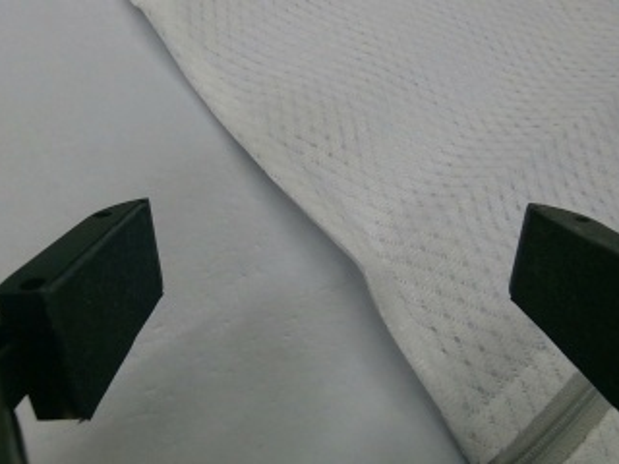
<question>From where this photo was taken, how far away is pixel (180, 163)?</question>
<answer>0.160 m</answer>
<question>Report the point-to-point distance between pixel (548, 186) and the zipper near (563, 414).</question>
<answer>0.087 m</answer>
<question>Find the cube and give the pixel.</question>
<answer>I don't see a cube.</answer>
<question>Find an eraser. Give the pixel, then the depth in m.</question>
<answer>I don't see an eraser.</answer>
